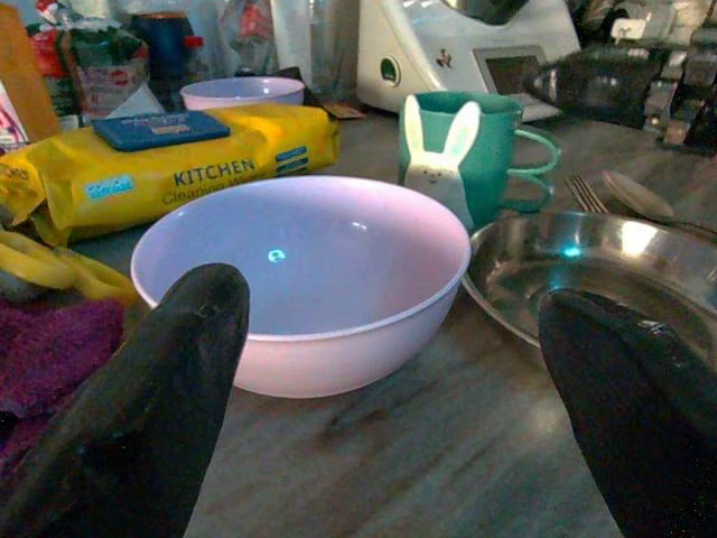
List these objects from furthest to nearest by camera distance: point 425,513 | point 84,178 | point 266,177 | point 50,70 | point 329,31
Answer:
point 329,31 → point 50,70 → point 266,177 → point 84,178 → point 425,513

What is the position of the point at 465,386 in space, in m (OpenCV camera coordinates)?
(0.047, 0.053, 0.201)

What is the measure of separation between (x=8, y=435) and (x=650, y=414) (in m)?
0.195

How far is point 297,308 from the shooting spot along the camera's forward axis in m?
0.221

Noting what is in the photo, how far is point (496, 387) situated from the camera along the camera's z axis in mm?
201

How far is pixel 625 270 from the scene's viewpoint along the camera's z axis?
0.269 metres

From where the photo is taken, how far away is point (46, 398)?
0.162 metres

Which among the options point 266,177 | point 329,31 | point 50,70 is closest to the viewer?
point 266,177

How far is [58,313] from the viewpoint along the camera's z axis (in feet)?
0.616

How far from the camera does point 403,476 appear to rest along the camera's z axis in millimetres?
165

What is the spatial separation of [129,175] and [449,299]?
0.769ft

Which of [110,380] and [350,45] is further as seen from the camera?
[350,45]

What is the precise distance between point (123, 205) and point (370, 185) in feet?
0.545

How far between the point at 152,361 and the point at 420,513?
124mm

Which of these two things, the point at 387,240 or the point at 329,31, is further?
the point at 329,31

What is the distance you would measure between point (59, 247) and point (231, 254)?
0.127 meters

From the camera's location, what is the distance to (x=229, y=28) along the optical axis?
58.0cm

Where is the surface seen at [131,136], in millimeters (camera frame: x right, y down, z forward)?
(-165, -95, 323)

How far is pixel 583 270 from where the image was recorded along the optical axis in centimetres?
27.1

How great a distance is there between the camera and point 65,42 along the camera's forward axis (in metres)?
0.413

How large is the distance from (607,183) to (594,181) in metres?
0.057

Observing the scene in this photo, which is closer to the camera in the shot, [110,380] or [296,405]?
[110,380]

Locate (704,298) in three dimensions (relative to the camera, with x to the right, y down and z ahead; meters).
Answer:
(0.186, 0.017, 0.242)
